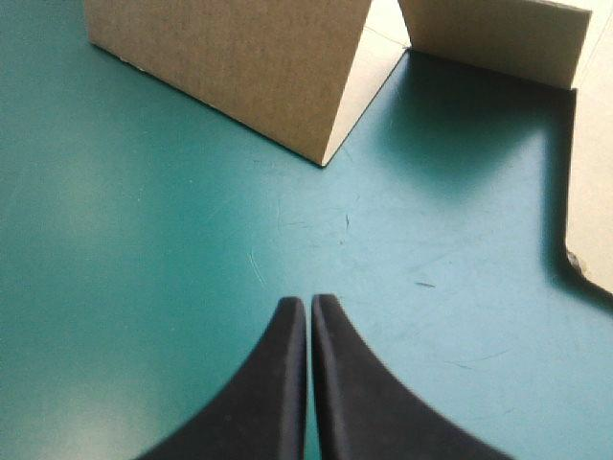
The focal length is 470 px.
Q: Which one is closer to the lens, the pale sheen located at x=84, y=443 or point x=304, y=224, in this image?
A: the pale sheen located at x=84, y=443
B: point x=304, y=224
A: A
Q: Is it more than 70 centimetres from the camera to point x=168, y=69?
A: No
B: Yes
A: A
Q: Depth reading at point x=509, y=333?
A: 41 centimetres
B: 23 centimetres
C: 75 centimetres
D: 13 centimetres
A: B
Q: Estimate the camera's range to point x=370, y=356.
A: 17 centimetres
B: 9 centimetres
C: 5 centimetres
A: B
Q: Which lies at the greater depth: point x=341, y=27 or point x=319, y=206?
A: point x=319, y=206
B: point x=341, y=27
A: A
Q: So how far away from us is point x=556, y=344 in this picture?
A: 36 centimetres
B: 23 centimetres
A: B
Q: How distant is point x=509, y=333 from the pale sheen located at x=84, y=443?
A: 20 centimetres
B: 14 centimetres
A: A
